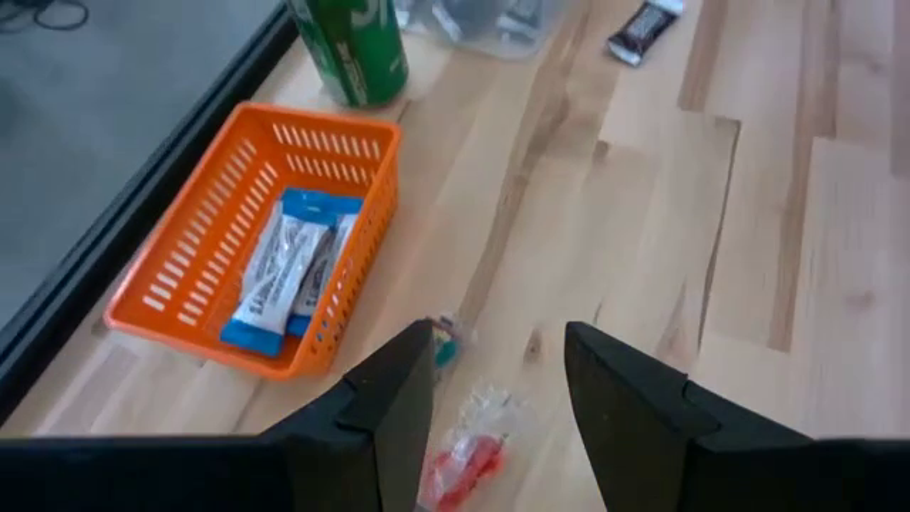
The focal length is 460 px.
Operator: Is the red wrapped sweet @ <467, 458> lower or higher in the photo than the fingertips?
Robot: lower
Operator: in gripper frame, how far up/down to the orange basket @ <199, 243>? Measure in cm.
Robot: 2.8 cm down
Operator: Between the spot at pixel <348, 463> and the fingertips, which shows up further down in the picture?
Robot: the spot at pixel <348, 463>
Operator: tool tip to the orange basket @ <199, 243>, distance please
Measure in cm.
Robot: 23.2 cm
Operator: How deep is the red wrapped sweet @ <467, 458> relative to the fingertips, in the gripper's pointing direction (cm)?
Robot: 8.4 cm
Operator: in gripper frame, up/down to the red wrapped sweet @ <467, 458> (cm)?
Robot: 11.5 cm down
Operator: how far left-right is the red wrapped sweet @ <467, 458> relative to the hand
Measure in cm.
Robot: 0.6 cm to the left
